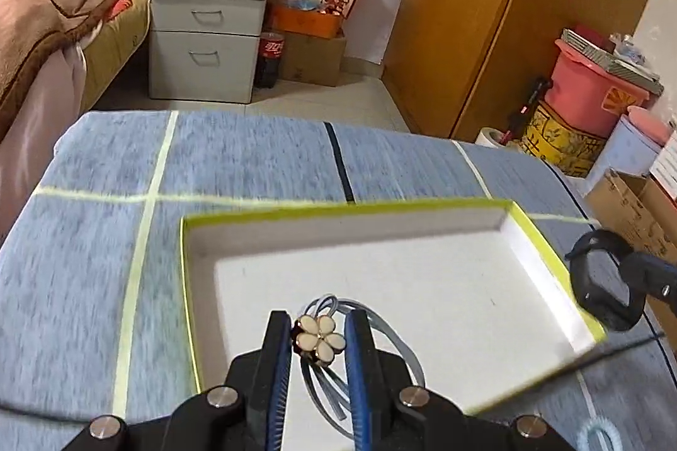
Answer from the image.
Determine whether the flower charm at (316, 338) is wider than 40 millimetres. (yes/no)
No
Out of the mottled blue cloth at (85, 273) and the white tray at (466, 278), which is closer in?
mottled blue cloth
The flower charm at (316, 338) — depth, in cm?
11.9
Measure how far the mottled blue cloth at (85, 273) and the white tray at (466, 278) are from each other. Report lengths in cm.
27.0
